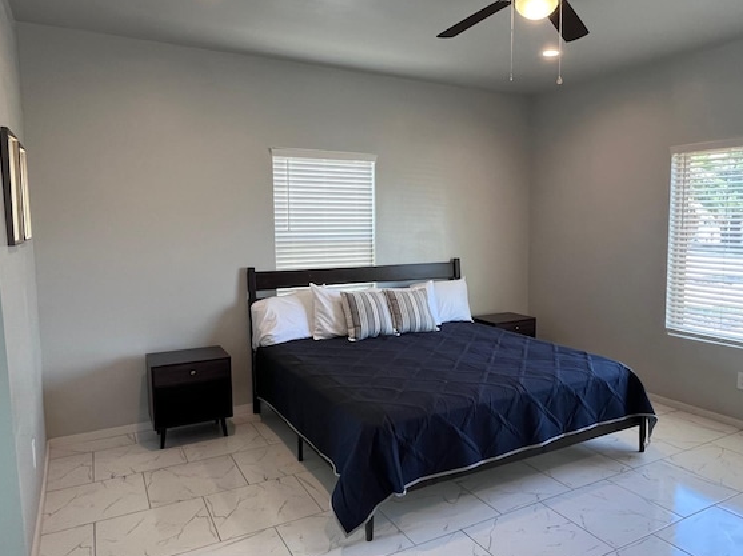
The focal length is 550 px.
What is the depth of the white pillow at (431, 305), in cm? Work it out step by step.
Endpoints: (412, 284), (440, 324)
Actual size ≈ 42.2 cm
Apparent size = sqrt((440 - 412)^2 + (324 - 284)^2) = 49 px
Distance from the camera = focal length * actual size / apparent size = 550 * 42.2 / 49 = 473.7 cm
